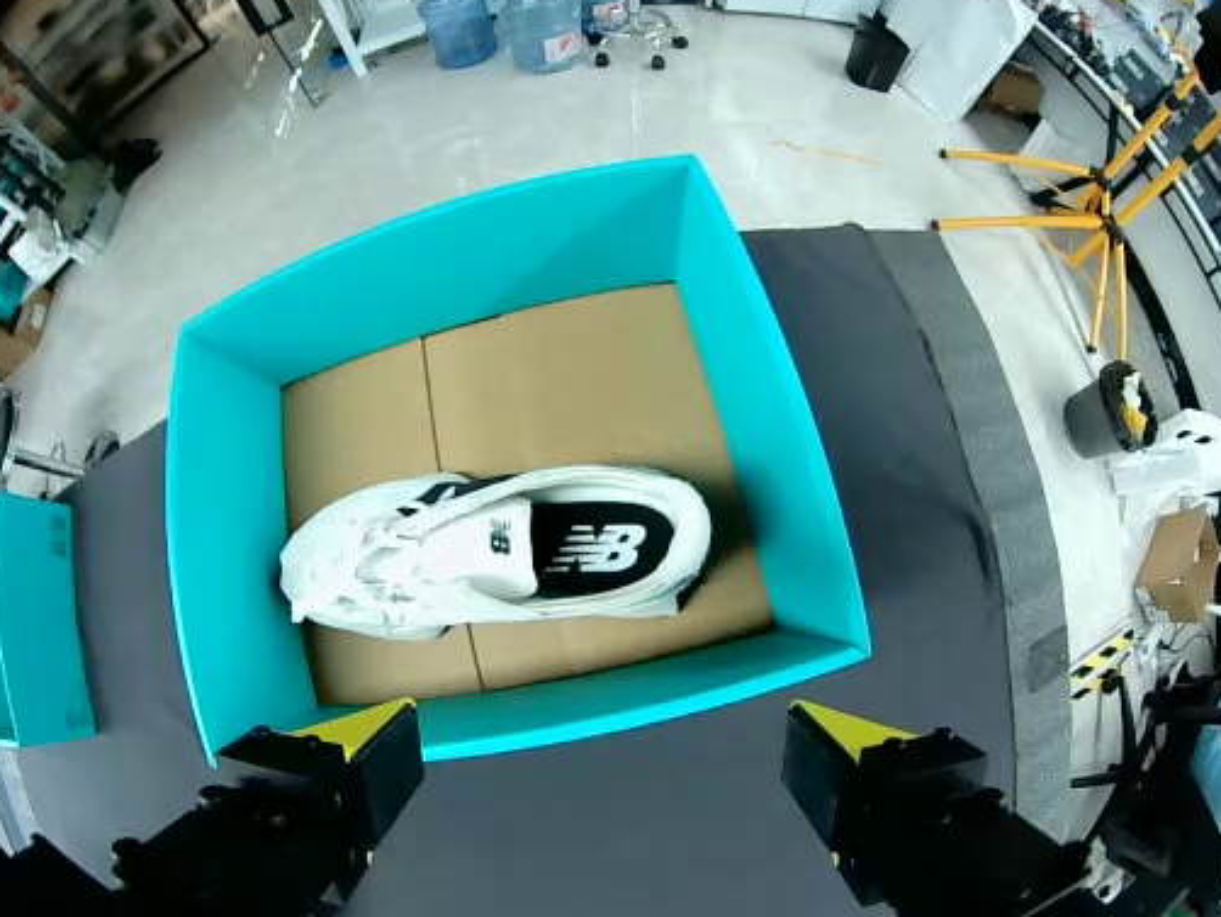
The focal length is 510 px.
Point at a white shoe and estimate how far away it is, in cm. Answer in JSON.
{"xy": [407, 558], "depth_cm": 27.1}
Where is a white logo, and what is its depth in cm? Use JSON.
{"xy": [606, 550], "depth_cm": 30.6}
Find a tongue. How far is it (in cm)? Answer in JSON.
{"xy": [482, 550], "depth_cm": 26.3}
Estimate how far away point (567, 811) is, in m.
0.34
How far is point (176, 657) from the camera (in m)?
0.36
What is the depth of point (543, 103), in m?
1.36
